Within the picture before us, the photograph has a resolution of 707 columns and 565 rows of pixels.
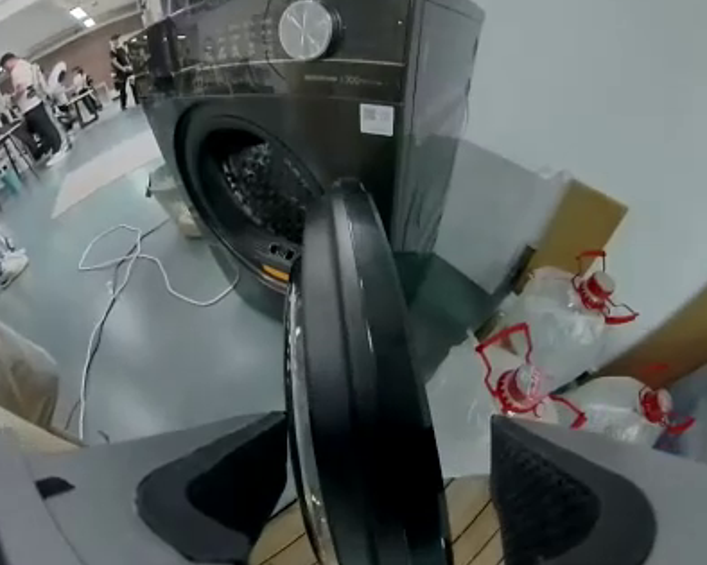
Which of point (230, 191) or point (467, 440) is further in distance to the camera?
point (230, 191)

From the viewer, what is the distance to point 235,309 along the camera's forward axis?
99.9cm

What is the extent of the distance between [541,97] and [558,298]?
62.4cm

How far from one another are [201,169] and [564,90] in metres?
1.007

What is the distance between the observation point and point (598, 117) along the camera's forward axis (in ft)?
1.671

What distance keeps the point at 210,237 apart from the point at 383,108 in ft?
2.190

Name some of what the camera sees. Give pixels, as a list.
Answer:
- glass bowl [363,404]

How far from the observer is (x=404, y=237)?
1.558 feet

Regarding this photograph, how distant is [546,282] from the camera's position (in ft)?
1.909

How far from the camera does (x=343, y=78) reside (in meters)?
0.254

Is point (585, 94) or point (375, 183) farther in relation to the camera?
point (585, 94)

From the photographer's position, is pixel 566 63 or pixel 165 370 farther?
pixel 165 370

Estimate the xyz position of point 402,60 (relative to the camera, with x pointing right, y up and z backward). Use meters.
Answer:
(0.044, 0.221, -0.220)

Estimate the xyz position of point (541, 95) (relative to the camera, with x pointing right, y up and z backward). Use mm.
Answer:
(559, 578, -611)

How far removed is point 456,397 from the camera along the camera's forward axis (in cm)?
44.4

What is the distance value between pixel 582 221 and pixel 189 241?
163.4cm

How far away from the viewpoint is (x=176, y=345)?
90.3 centimetres

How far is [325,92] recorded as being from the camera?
27.9 cm
